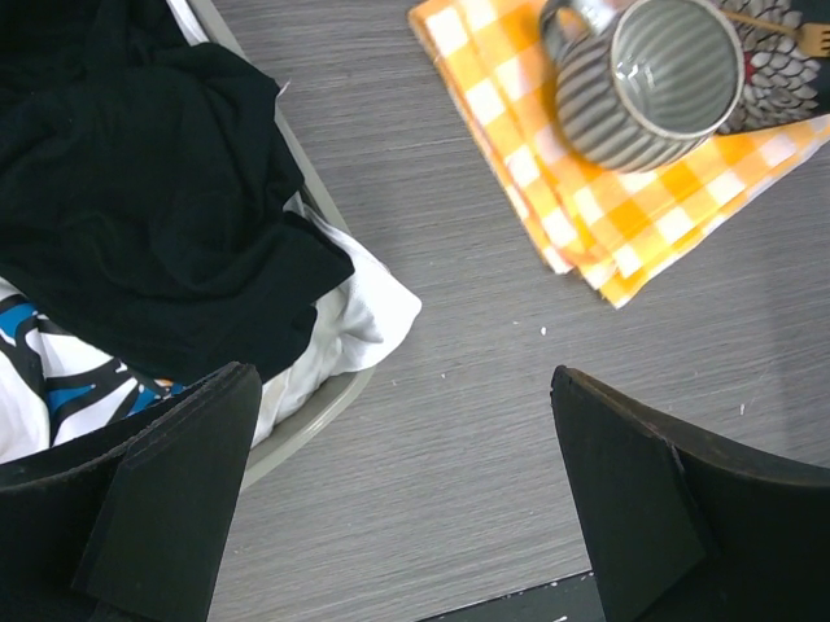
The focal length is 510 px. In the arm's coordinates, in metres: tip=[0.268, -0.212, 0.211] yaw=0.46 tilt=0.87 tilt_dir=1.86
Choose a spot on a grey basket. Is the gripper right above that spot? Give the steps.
Grey basket: at (339, 391)
Going straight down, the gripper lands at: (359, 342)
Gap right in the image ≈ -0.010 m
Gap up in the image ≈ -0.027 m
Image right, in the arm's axes = (cos(yaw), sin(yaw)) = (cos(0.46), sin(0.46)) = (0.896, 0.444)
Image up, in the arm's axes = (-sin(yaw), cos(yaw)) = (-0.444, 0.896)
Move = gap right × image right + gap up × image up = -0.010 × (0.896, 0.444) + (-0.027) × (-0.444, 0.896) = (0.003, -0.029) m
New position = tip + move = (0.268, -0.212) + (0.003, -0.029) = (0.271, -0.241) m
Length of the move = √(0.003² + (-0.029)²) = 0.029 m
Lined up (within 0.02 m)? 0.029 ≥ 0.02, so no
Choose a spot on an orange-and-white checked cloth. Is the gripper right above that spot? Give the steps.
Orange-and-white checked cloth: at (620, 227)
Going straight down, the gripper lands at: (359, 342)
Gap right in the image ≈ 0.191 m
Gap up in the image ≈ 0.075 m
Image right, in the arm's axes = (cos(yaw), sin(yaw)) = (cos(0.46), sin(0.46)) = (0.896, 0.444)
Image up, in the arm's axes = (-sin(yaw), cos(yaw)) = (-0.444, 0.896)
Move = gap right × image right + gap up × image up = 0.191 × (0.896, 0.444) + 0.075 × (-0.444, 0.896) = (0.138, 0.152) m
New position = tip + move = (0.268, -0.212) + (0.138, 0.152) = (0.406, -0.060) m
Length of the move = √(0.138² + 0.152²) = 0.205 m
Lined up (within 0.02 m)? 0.205 ≥ 0.02, so no
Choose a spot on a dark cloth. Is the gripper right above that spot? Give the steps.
Dark cloth: at (151, 174)
Going straight down, the gripper lands at: (359, 342)
Gap right in the image ≈ -0.105 m
Gap up in the image ≈ 0.086 m
Image right, in the arm's axes = (cos(yaw), sin(yaw)) = (cos(0.46), sin(0.46)) = (0.896, 0.444)
Image up, in the arm's axes = (-sin(yaw), cos(yaw)) = (-0.444, 0.896)
Move = gap right × image right + gap up × image up = -0.105 × (0.896, 0.444) + 0.086 × (-0.444, 0.896) = (-0.132, 0.030) m
New position = tip + move = (0.268, -0.212) + (-0.132, 0.030) = (0.136, -0.182) m
Length of the move = √((-0.132)² + 0.030²) = 0.135 m
Lined up (within 0.02 m)? 0.135 ≥ 0.02, so no
